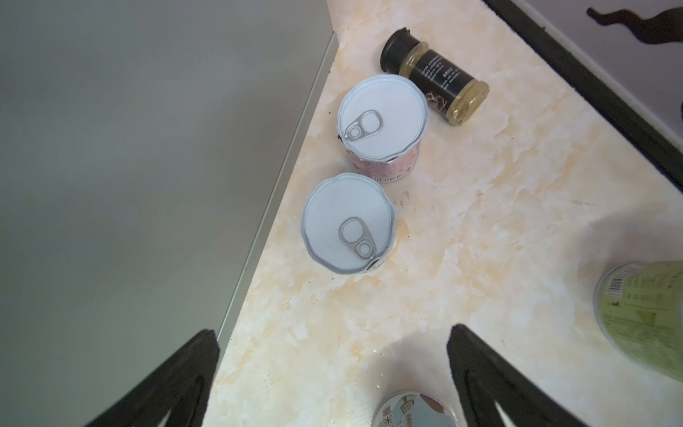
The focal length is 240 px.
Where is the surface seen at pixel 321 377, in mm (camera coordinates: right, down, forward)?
(-9, 151, 220)

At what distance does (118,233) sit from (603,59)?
0.46 metres

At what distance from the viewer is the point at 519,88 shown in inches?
9.43

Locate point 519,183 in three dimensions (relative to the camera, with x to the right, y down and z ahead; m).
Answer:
(0.173, -0.016, 0.220)

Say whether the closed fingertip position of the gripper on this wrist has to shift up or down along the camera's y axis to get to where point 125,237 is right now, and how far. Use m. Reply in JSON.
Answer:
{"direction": "up", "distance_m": 0.033}

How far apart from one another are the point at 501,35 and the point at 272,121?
259 mm

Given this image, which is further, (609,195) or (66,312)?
(609,195)

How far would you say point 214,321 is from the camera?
0.22 metres

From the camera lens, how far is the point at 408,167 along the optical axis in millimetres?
223

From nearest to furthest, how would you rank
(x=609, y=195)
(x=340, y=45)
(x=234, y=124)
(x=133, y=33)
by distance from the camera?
(x=133, y=33), (x=234, y=124), (x=609, y=195), (x=340, y=45)

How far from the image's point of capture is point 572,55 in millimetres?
276

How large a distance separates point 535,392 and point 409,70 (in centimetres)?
24.6

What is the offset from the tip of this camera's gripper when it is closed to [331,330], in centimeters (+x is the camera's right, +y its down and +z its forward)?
(0.1, 6.4, 13.3)

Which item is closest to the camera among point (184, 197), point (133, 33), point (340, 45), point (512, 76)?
point (133, 33)

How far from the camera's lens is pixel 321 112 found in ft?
0.94

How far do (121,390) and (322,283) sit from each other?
0.16 metres

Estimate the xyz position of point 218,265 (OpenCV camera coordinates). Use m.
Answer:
(-0.097, 0.051, 0.206)

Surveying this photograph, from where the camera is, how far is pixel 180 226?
15.9 cm

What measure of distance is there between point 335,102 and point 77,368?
285 mm

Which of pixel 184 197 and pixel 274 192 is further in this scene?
pixel 274 192

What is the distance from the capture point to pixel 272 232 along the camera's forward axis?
0.867 feet

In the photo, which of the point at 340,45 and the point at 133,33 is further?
the point at 340,45

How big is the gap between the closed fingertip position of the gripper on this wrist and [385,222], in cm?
10.2

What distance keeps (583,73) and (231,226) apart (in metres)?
0.41

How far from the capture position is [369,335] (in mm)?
219

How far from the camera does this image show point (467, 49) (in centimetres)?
26.2

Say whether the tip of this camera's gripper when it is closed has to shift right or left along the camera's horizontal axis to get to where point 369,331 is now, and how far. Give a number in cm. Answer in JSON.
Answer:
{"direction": "right", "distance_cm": 3.5}
